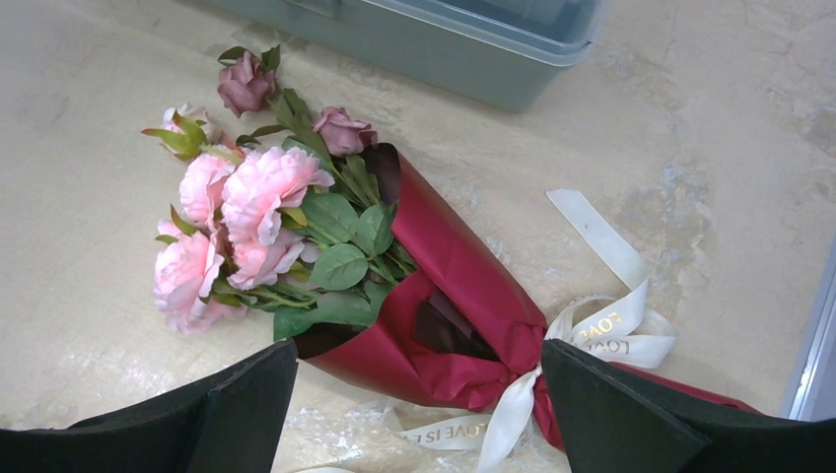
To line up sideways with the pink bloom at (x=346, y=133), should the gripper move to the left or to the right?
left
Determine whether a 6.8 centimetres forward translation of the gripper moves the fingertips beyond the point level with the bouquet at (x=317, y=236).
no
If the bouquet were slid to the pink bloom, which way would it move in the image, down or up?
up
